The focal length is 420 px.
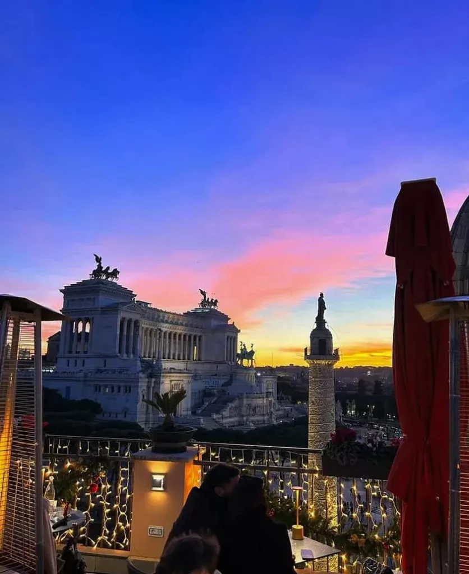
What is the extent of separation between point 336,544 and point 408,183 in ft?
11.6

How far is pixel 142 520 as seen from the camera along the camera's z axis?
4.71 m

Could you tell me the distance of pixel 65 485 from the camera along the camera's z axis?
207 inches

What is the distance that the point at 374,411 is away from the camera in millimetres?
45250

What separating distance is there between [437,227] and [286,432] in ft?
96.6

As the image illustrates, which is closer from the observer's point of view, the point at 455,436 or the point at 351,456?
the point at 455,436

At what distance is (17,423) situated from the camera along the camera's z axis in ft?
9.19

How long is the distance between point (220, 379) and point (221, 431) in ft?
58.9

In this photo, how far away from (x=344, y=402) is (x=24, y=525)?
50216 millimetres

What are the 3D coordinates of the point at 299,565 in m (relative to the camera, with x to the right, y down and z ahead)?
(0.60, 2.57, 3.88)

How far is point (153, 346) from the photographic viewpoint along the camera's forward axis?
2099 inches

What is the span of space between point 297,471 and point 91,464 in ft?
8.50

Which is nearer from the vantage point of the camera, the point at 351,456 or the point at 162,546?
the point at 351,456

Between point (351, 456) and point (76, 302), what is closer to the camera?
point (351, 456)

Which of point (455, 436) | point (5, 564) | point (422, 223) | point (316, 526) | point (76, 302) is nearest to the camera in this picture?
point (455, 436)

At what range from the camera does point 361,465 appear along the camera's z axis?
339 cm

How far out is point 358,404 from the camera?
48.0m

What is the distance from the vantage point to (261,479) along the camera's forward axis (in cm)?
294

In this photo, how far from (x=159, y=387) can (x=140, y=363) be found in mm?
4750

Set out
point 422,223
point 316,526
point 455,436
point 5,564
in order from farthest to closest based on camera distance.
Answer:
point 316,526
point 422,223
point 5,564
point 455,436

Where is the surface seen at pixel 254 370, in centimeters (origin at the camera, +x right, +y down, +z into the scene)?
(256, 1069, 5409)

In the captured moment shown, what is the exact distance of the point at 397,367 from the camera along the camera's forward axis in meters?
3.09

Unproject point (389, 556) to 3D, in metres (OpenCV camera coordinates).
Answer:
(1.53, 2.67, 4.18)
